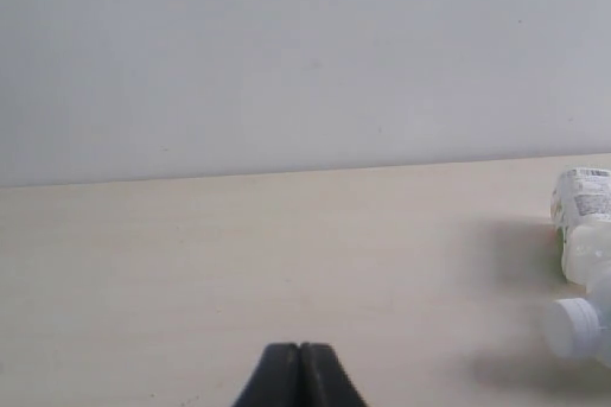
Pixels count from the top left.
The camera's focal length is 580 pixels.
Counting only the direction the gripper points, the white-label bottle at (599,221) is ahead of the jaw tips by 343 mm.
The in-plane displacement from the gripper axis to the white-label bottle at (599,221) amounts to 240 mm right and 86 mm down.
